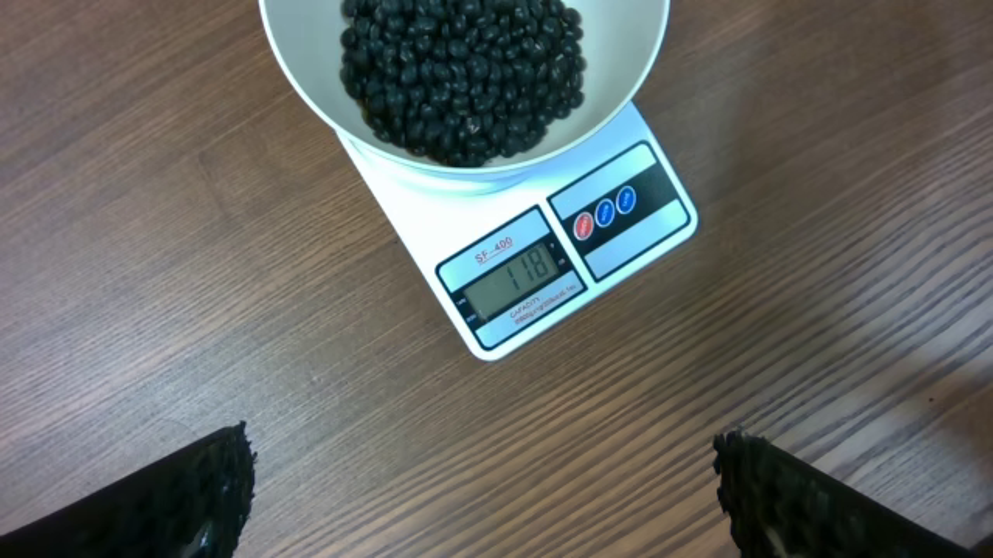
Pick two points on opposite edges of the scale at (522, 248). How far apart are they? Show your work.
Physical span ≈ 15.0 cm
Edges: (413, 255), (640, 116)
Span in pixels = √((640 − 413)² + (255 − 116)²) = 266 px
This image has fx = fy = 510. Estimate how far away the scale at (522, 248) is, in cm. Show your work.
Depth = focal length × physical span ÷ span in pixels = 510 × 15.0 ÷ 266 = 28.8 cm
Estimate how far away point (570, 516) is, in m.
0.290
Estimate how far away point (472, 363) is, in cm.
29.2
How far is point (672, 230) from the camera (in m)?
0.288
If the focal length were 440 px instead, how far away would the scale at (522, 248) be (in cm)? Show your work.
Depth = focal length × physical span ÷ span in pixels = 440 × 15.0 ÷ 266 = 24.8 cm
